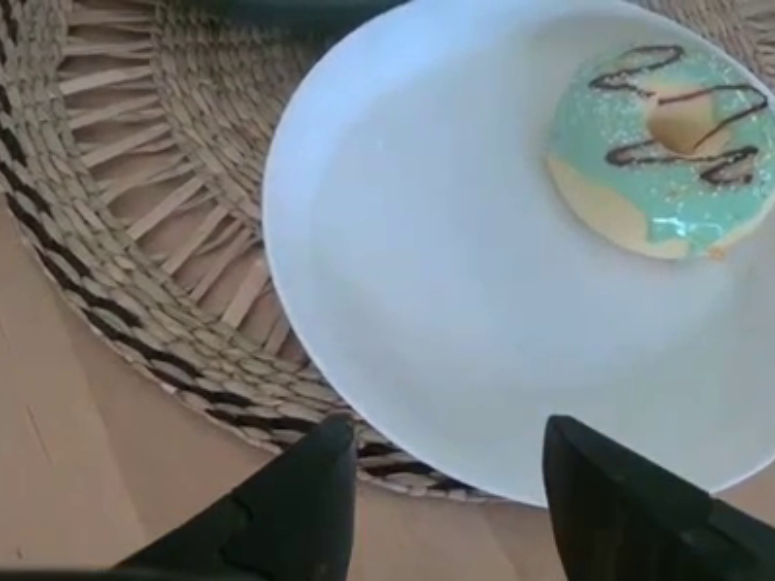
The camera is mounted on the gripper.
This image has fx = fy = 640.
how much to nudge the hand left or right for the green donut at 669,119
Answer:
3.3 inches right, roughly.
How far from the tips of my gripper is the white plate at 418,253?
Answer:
About 4.6 inches.
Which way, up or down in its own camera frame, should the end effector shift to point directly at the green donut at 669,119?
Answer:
Go up.
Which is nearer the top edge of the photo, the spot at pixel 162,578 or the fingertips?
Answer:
The fingertips are nearer the top of the photo than the spot at pixel 162,578.
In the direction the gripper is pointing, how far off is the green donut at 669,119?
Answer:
About 5.5 inches, forward only.
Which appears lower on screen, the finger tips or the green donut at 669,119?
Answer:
The finger tips are lower in the picture.
